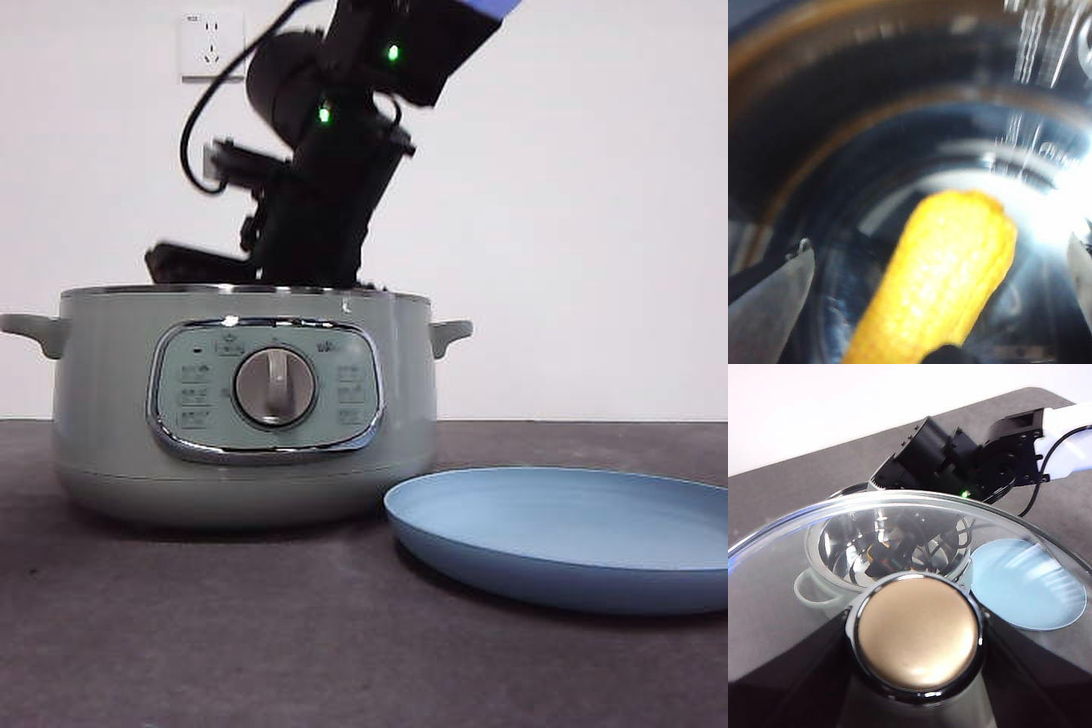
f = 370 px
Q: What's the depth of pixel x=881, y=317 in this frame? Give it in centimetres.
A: 12.1
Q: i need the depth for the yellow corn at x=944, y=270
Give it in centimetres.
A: 11.9
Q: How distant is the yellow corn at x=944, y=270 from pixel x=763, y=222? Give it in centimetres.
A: 8.4
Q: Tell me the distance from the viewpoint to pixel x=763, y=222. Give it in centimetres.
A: 16.0
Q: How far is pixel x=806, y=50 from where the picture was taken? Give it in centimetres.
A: 13.6
